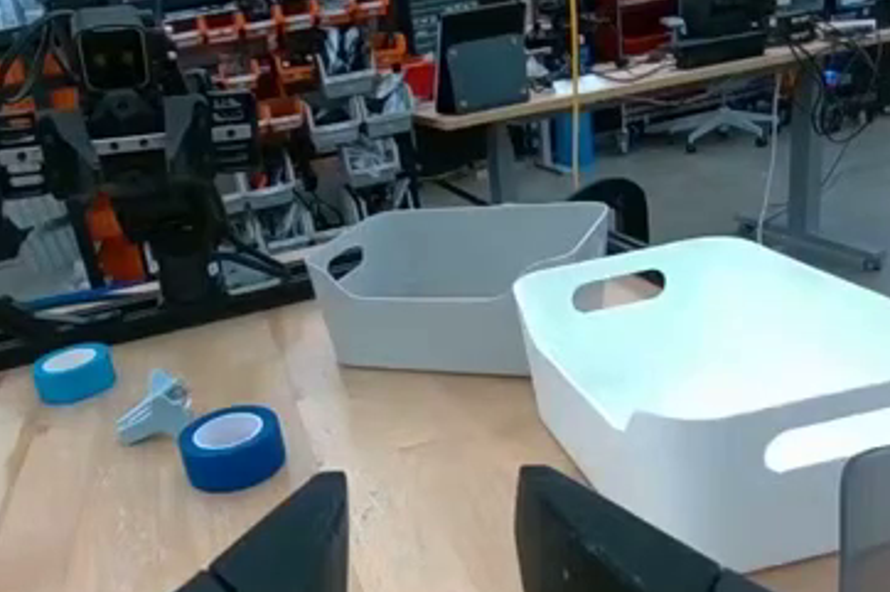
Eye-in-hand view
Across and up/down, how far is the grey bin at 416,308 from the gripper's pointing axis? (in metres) 0.030 m to the right, 0.090 m down
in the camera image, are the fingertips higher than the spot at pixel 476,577 yes
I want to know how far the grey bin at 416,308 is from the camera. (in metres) roughly 0.510 m
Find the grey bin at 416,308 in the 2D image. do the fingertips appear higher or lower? lower
